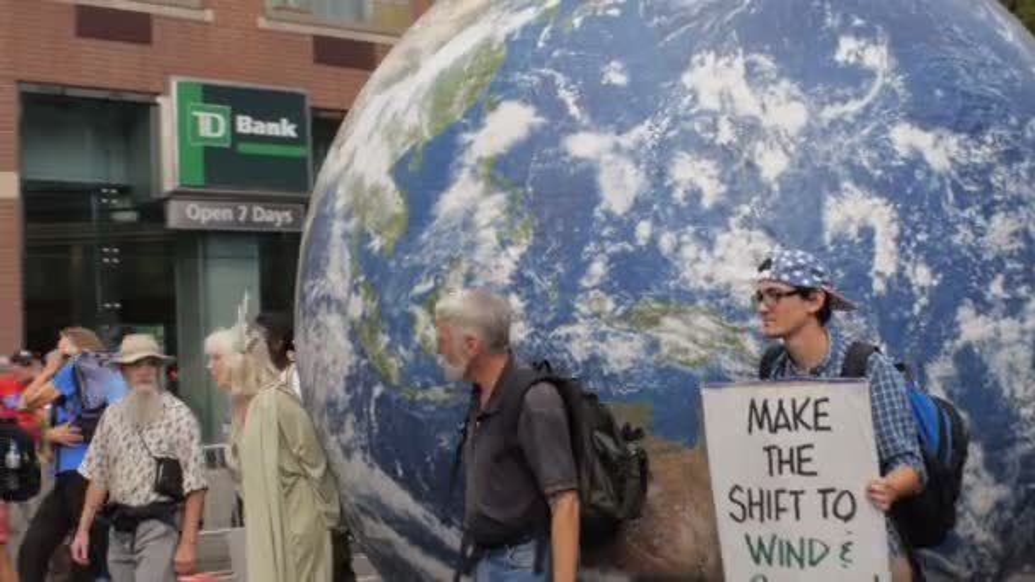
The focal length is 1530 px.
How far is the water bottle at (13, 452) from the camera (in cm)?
735.7
